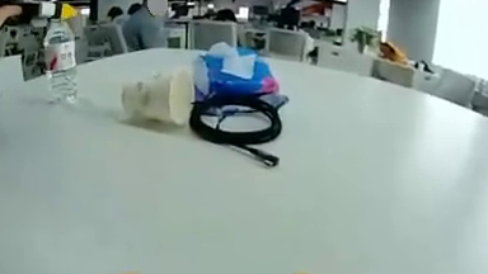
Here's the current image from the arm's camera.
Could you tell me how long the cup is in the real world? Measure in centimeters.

9.8 cm

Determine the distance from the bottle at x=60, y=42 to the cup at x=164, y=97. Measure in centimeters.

25.4 cm

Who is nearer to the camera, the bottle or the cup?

The cup

